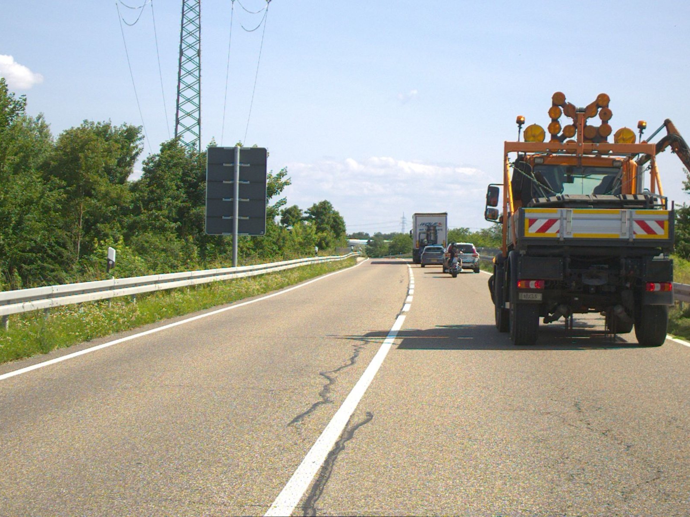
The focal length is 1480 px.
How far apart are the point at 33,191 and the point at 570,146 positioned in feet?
63.7

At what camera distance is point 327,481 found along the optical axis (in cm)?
930

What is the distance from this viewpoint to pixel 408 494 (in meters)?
8.87

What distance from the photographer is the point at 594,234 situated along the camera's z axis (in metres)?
20.5

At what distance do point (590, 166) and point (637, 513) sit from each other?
1496 cm

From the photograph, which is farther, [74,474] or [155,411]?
[155,411]

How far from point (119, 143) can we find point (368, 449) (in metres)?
44.9

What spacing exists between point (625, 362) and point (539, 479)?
9.23 m

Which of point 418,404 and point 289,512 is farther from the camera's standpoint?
point 418,404

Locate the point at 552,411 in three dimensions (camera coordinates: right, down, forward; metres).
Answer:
(1.86, 1.36, 13.32)

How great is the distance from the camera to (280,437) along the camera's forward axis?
11356 millimetres

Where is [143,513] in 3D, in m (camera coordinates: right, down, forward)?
(-1.12, 1.41, 8.20)

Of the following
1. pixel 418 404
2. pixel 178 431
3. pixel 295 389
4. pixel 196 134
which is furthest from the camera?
pixel 196 134

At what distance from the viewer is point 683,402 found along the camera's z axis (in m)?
14.0

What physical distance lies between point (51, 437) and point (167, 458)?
1.48m

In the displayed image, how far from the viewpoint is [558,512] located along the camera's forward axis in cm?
834

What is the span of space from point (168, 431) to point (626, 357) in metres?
9.11

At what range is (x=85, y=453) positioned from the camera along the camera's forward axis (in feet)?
34.5

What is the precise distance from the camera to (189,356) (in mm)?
18735

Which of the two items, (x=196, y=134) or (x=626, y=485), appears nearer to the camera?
(x=626, y=485)

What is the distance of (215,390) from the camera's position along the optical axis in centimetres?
1477

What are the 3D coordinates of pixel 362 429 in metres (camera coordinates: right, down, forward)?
(0.14, 1.36, 11.84)

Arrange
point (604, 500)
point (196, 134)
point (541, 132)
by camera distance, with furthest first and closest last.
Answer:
point (196, 134) → point (541, 132) → point (604, 500)
